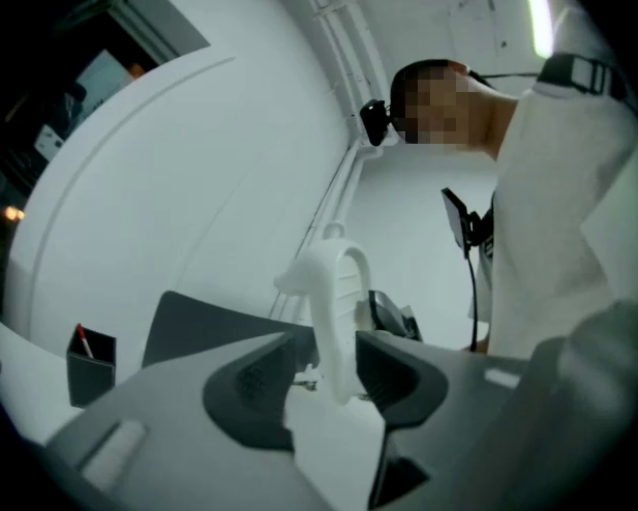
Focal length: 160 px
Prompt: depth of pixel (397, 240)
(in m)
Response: 1.080 metres from the camera.

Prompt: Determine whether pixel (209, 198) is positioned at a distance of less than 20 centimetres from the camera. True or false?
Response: False.

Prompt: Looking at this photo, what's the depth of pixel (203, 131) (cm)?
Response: Approximately 38.4 centimetres.

